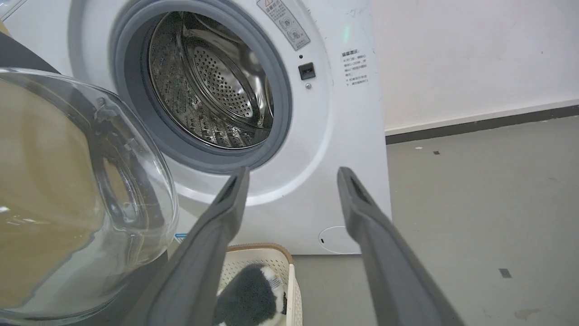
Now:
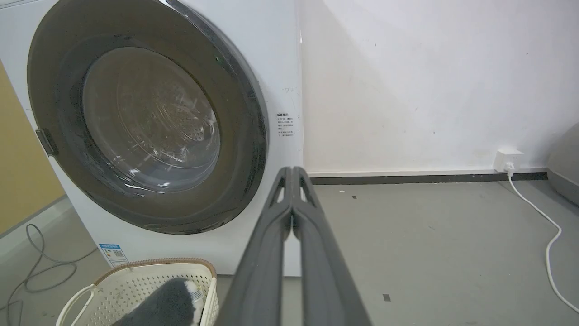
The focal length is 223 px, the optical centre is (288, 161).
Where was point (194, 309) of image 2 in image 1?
[275, 297]
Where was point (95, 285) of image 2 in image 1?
hidden
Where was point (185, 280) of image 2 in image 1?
[261, 267]
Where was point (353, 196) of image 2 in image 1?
[436, 152]
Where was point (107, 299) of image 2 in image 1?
hidden
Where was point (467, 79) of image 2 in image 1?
out of view
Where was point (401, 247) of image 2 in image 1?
[513, 208]
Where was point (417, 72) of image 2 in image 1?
out of view
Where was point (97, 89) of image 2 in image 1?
[133, 80]
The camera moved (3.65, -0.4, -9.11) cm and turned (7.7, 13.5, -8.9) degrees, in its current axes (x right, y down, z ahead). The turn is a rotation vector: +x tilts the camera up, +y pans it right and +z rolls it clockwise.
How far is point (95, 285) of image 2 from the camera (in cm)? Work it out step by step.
In image 1: hidden, so can't triangulate
Depth ≈ 49.7 cm
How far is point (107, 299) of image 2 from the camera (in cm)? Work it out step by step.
In image 1: hidden, so can't triangulate
Depth ≈ 51.8 cm
